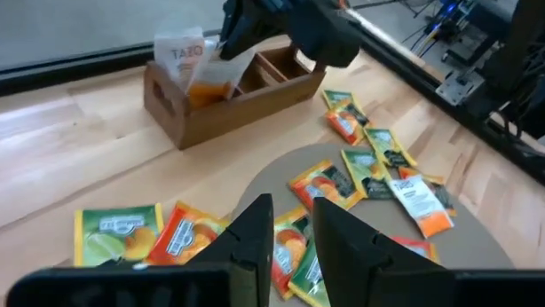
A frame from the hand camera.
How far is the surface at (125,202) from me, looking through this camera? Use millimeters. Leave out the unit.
253
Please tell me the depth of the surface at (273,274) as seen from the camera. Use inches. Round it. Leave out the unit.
10
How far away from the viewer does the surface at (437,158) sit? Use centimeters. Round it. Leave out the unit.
47
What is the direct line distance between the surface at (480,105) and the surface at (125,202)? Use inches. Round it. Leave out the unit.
25
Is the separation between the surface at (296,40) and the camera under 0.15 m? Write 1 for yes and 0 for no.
0
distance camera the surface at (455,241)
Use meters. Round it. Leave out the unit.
0.36
